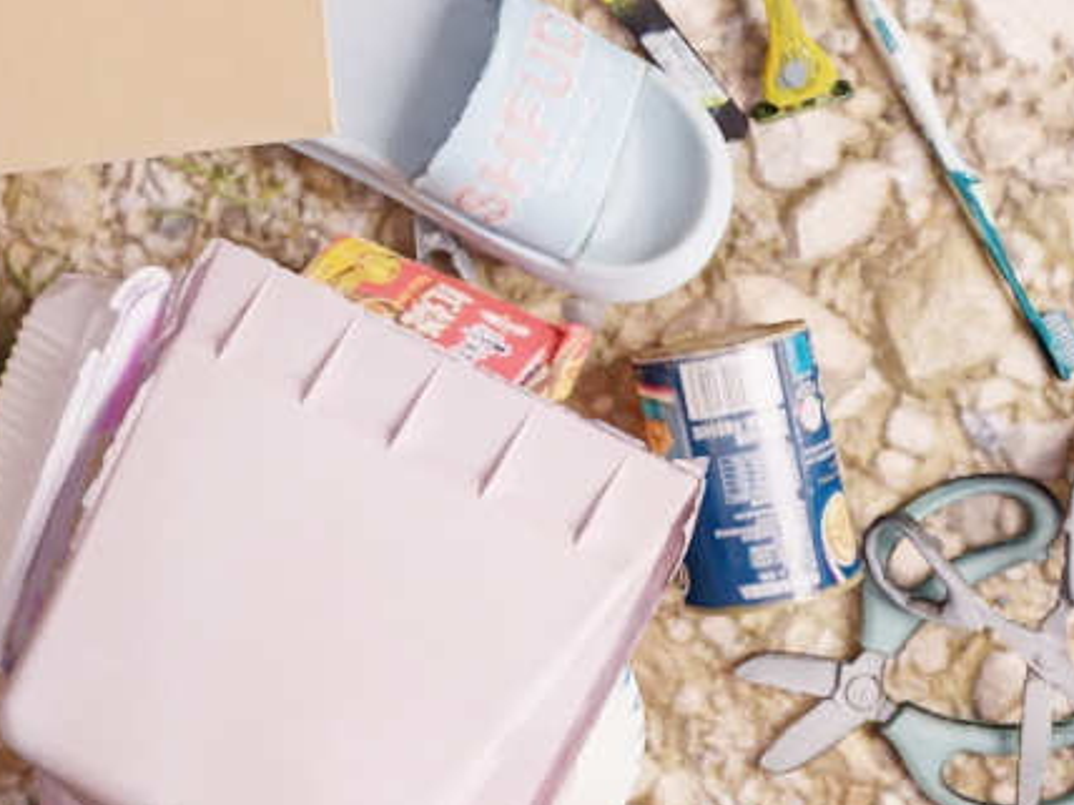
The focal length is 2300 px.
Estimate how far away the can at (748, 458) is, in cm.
95.0
